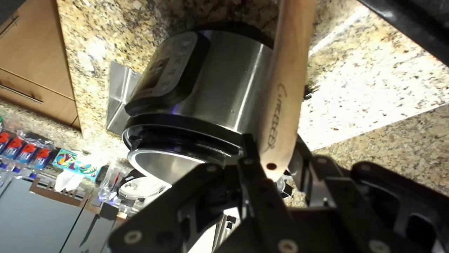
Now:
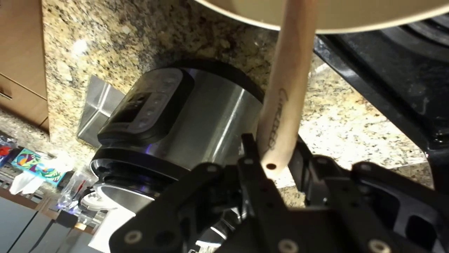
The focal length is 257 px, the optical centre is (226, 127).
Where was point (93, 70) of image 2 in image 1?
[112, 56]
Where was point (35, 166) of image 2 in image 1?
[73, 164]
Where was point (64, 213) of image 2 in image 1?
[105, 206]
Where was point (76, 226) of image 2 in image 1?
[118, 215]
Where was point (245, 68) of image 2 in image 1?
[259, 23]
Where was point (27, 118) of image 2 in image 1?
[59, 119]
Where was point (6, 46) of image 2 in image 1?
[30, 54]
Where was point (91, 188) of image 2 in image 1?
[126, 177]
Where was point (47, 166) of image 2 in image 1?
[84, 163]
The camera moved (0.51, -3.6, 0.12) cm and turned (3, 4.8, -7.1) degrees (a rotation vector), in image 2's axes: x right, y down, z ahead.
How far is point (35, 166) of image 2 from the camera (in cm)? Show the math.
Match in image 1: (73, 164)
Lens distortion: small
With the camera's turn undone = (73, 164) rotated by (-3, -4.8, 7.1) degrees = (36, 158)
Disparity in y = 158 - 166 = -8 px, too small to triangulate
Estimated depth ~ 128.4 cm
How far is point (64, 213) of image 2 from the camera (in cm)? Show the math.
Match in image 1: (105, 206)
Lens distortion: small
With the camera's turn undone = (105, 206) rotated by (-3, -4.8, 7.1) degrees = (65, 207)
Disparity in y = 207 - 213 = -6 px, too small to triangulate
Estimated depth ~ 216.3 cm
